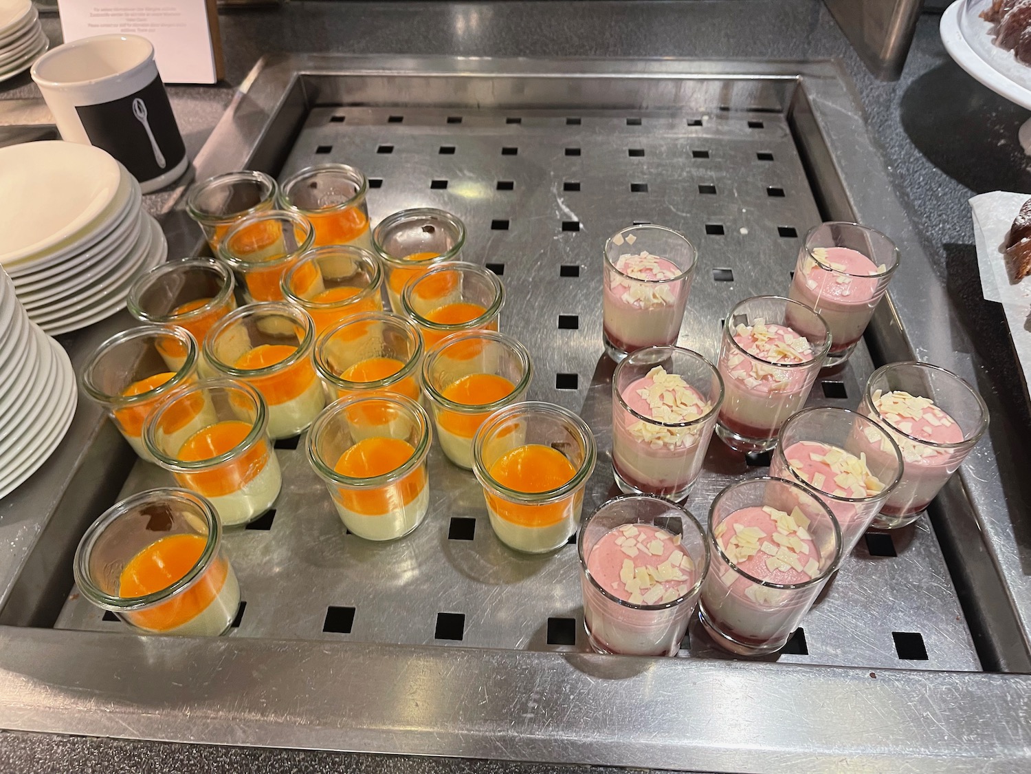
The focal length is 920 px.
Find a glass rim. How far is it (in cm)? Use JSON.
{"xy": [121, 512], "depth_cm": 43.5}
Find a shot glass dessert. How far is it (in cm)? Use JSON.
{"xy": [765, 563], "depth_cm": 41.2}
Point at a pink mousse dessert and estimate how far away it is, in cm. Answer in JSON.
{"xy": [639, 586], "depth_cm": 40.5}
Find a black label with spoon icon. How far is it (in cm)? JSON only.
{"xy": [137, 131], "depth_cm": 60.4}
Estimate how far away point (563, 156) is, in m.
0.686
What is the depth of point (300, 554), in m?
0.472
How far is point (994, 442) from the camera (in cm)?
47.7
